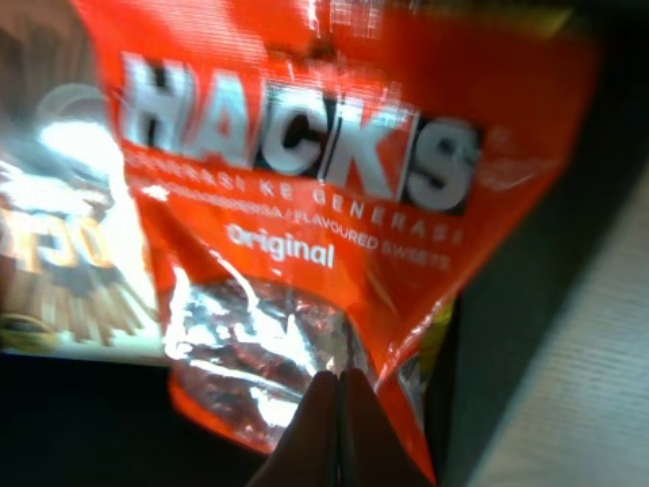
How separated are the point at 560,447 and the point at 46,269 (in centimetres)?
29.4

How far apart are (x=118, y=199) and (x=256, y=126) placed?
56mm

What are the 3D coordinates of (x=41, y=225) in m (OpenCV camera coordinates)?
(-0.101, -0.007, 0.157)

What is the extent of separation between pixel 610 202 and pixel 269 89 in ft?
0.478

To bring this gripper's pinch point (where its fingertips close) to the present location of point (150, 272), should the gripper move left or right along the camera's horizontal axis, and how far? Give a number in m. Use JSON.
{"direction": "left", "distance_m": 0.067}

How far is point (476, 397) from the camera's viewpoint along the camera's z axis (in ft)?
0.801

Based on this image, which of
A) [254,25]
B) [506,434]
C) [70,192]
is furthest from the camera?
[506,434]

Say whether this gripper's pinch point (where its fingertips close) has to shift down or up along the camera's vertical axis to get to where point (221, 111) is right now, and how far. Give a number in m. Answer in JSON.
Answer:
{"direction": "up", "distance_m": 0.076}

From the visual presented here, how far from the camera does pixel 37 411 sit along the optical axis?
0.180 meters

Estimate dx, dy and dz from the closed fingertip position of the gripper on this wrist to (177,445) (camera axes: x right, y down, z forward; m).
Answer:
(-0.063, 0.050, 0.088)

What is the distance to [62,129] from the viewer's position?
14.5cm

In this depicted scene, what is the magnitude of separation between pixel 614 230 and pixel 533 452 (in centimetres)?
16.0

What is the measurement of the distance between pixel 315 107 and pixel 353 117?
1.2 centimetres

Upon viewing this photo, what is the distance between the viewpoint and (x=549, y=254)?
19.3 cm

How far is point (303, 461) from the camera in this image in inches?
2.39

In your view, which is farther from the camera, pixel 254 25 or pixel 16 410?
pixel 16 410

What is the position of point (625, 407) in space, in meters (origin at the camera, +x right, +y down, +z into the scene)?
(0.173, 0.094, 0.246)

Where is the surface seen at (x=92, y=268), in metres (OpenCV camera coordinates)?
(-0.087, 0.009, 0.165)

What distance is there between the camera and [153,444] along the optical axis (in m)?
0.181

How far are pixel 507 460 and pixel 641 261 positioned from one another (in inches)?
6.11

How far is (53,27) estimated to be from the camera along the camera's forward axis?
13.8 centimetres

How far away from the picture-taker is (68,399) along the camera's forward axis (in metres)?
0.186

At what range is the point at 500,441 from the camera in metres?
0.265

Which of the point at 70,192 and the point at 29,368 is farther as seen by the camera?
the point at 29,368

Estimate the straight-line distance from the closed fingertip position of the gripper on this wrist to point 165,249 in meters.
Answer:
0.092

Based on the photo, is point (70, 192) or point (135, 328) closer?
point (70, 192)

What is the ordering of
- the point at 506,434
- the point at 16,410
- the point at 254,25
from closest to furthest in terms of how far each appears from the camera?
1. the point at 254,25
2. the point at 16,410
3. the point at 506,434
